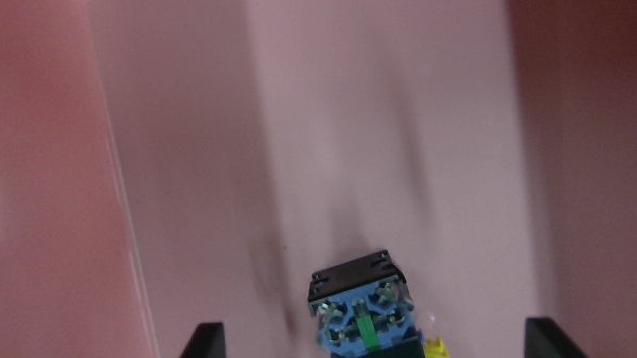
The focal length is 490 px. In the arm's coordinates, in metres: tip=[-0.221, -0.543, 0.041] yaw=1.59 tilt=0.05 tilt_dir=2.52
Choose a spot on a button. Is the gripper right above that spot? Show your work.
Button: at (365, 322)
Spot straight below the gripper: (368, 314)
Gap right in the picture ~ -0.001 m
Gap up in the picture ~ -0.003 m
Picture right, in the arm's axes = (cos(yaw), sin(yaw)) = (cos(1.59), sin(1.59)) = (-0.019, 1.000)
Picture up, in the arm's axes = (-sin(yaw), cos(yaw)) = (-1.000, -0.019)
Move = gap right * picture right + gap up * picture up = -0.001 * (-0.019, 1.000) + (-0.003) * (-1.000, -0.019) = (0.003, -0.001) m
Goal = tip + move = (-0.221, -0.543) + (0.003, -0.001) = (-0.218, -0.544) m
Length of the move = sqrt(0.003**2 + (-0.001)**2) = 0.003 m
Lined up (within 0.02 m)? 0.003 < 0.02, so yes
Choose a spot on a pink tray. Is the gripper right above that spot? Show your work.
Pink tray: at (56, 164)
Spot straight below the gripper: (368, 314)
Gap right in the picture ~ -0.099 m
Gap up in the picture ~ 0.057 m
Picture right, in the arm's axes = (cos(yaw), sin(yaw)) = (cos(1.59), sin(1.59)) = (-0.019, 1.000)
Picture up, in the arm's axes = (-sin(yaw), cos(yaw)) = (-1.000, -0.019)
Move = gap right * picture right + gap up * picture up = -0.099 * (-0.019, 1.000) + 0.057 * (-1.000, -0.019) = (-0.055, -0.100) m
Goal = tip + move = (-0.221, -0.543) + (-0.055, -0.100) = (-0.276, -0.643) m
Length of the move = sqrt((-0.055)**2 + (-0.100)**2) = 0.114 m
Lined up (within 0.02 m)? 0.114 >= 0.02, so no
